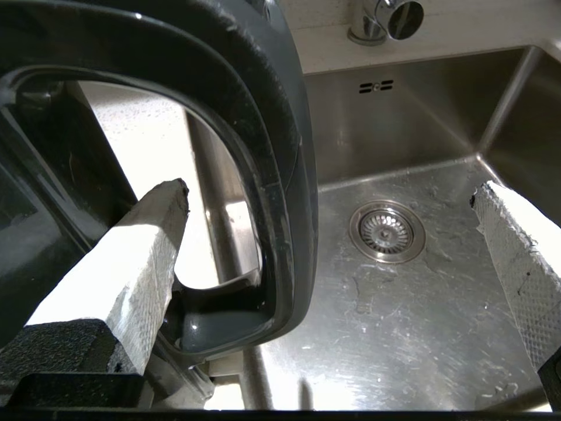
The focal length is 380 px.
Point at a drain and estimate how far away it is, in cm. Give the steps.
Location: (387, 233)
Endpoints: (350, 231), (424, 231)
Size in pixels = 424 − 350 = 74 px
Actual size ≈ 11.7 cm
Distance = focal length × actual size ÷ size in pixels = 380 × 11.7 ÷ 74 = 60.1 cm
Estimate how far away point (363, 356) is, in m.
0.47
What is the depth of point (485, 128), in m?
0.64
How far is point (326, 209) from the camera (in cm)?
61.1
